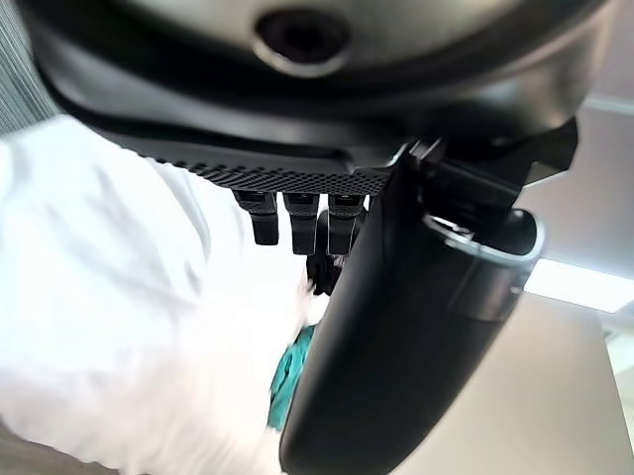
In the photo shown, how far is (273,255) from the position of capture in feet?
1.33

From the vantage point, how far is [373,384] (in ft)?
0.24

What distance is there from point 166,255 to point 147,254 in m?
0.02

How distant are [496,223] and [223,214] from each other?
328mm

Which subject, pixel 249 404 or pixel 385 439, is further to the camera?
pixel 249 404

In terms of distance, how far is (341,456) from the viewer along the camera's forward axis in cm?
8.5

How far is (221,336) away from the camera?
0.34 meters

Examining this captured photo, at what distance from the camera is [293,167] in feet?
0.21

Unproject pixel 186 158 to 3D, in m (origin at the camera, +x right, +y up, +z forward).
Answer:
(-0.030, 0.019, 0.063)

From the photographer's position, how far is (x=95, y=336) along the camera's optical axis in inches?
10.64

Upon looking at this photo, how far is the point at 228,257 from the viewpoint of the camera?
0.34m

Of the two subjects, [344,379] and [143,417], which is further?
[143,417]

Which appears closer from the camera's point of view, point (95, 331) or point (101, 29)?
point (101, 29)

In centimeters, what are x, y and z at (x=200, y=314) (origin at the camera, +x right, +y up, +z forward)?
(-13.7, -6.8, 31.5)

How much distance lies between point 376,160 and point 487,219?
27 millimetres

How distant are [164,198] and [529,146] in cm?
34.4

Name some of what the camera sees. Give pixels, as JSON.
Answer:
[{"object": "teal garment", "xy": [290, 371]}]

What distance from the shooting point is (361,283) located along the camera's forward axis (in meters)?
0.07
